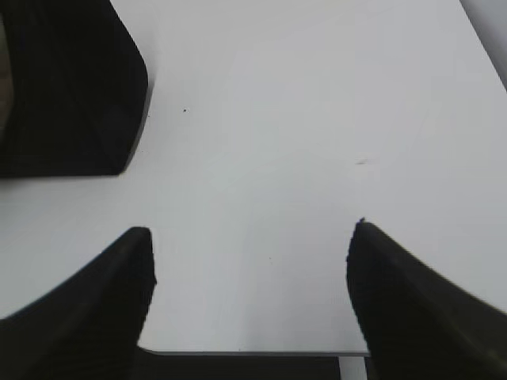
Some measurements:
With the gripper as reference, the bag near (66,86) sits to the left.
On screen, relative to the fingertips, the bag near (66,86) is higher.
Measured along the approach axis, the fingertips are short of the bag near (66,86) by 24.3 cm.
